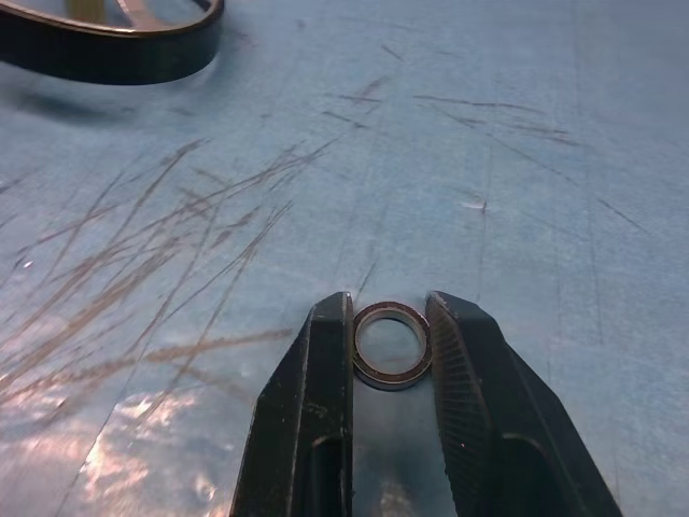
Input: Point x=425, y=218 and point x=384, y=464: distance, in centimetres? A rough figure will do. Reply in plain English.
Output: Point x=384, y=464 lies at a distance from point x=425, y=218 of about 7 cm.
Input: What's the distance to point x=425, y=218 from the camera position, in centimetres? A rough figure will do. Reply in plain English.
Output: Relative to the camera, point x=425, y=218 sits at a depth of 12 cm.
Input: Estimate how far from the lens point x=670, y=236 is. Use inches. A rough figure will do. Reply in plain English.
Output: Point x=670, y=236 sits 5 in from the camera.
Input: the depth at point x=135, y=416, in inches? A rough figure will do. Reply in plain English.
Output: The estimated depth of point x=135, y=416 from the camera is 4 in.
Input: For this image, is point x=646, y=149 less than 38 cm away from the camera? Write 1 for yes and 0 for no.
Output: 1
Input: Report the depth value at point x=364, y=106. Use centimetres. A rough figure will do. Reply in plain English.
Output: The distance from the camera to point x=364, y=106 is 15 cm.
